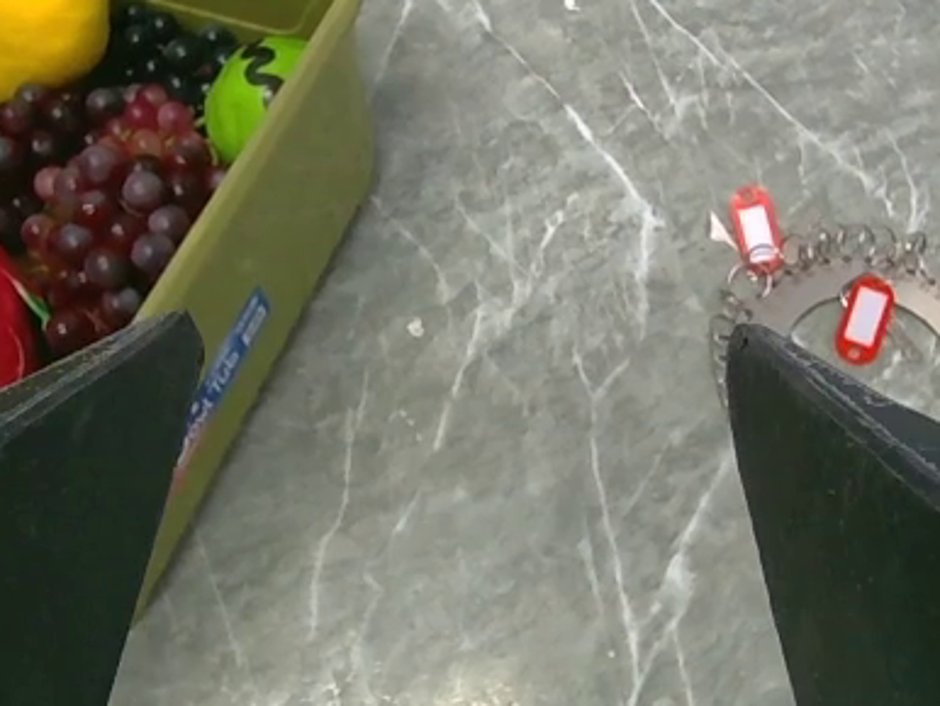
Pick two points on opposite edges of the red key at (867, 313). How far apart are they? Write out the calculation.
True span: about 4.8 cm
Endpoints: (852, 360), (879, 277)
Span in pixels = sqrt((879 - 852)^2 + (360 - 277)^2) = 87 px
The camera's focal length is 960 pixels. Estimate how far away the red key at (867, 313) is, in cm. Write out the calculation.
Distance = focal length * true span / span in pixels = 960 * 4.8 / 87 = 53.0 cm
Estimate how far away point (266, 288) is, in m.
0.438
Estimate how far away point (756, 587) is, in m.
0.435
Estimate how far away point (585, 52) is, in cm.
61.1
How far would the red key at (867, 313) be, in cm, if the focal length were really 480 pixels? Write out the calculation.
Distance = focal length * true span / span in pixels = 480 * 4.8 / 87 = 26.5 cm
